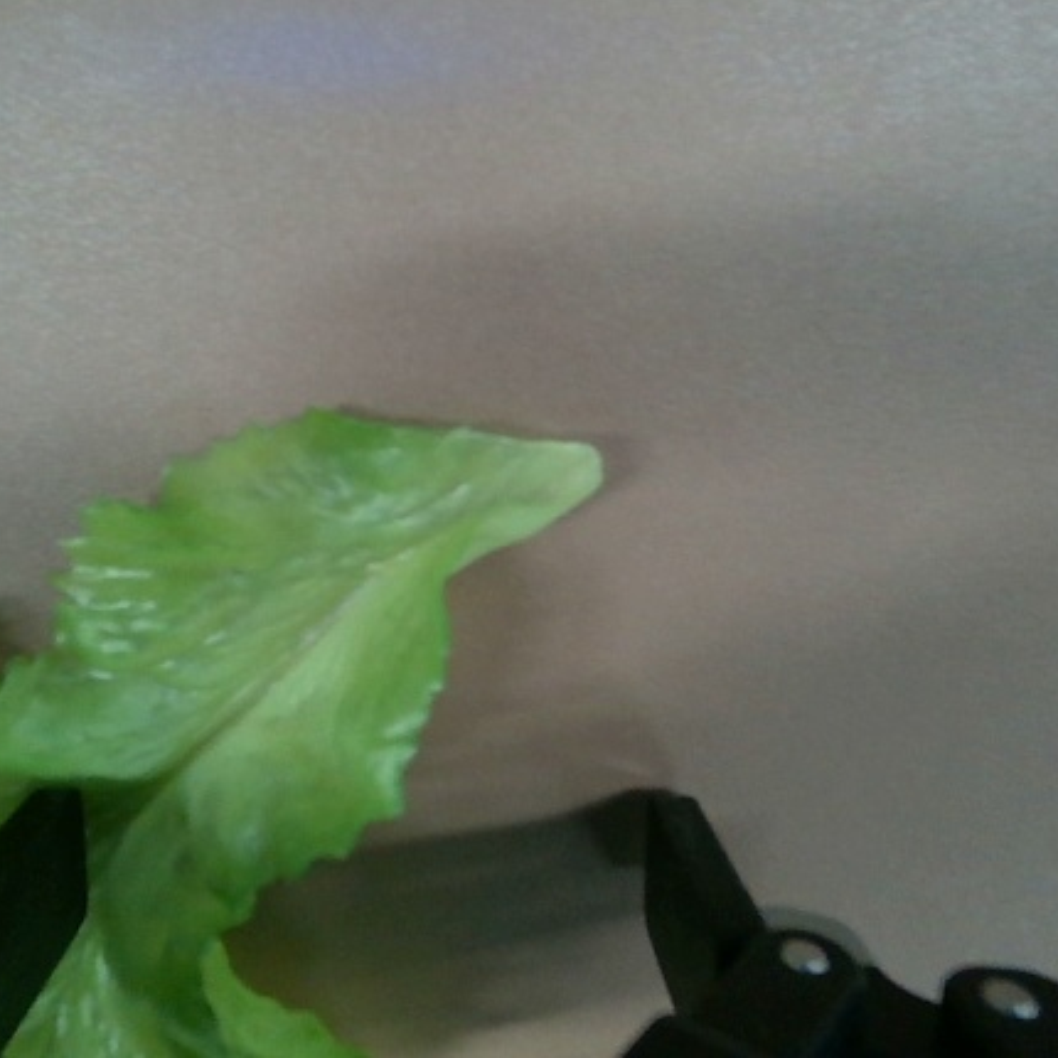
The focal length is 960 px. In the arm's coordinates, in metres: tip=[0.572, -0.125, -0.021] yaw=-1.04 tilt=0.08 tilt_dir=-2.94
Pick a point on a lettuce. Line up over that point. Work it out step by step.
Lettuce: pixel (239, 677)
Going straight down, the gripper lands at: (376, 817)
Error right in the picture ≈ -0.015 m
Error up in the picture ≈ 0.038 m
Picture right, in the arm's axes = (cos(yaw), sin(yaw)) = (cos(-1.04), sin(-1.04)) = (0.506, -0.862)
Picture up, in the arm's axes = (-sin(yaw), cos(yaw)) = (0.862, 0.506)
Move = error right × picture right + error up × picture up = -0.015 × (0.506, -0.862) + 0.038 × (0.862, 0.506) = (0.025, 0.032) m
New position = tip + move = (0.572, -0.125) + (0.025, 0.032) = (0.597, -0.093) m
Distance to move = √(0.025² + 0.032²) = 0.041 m
Already lined up (within 0.02 m)? 0.041 ≥ 0.02, so no
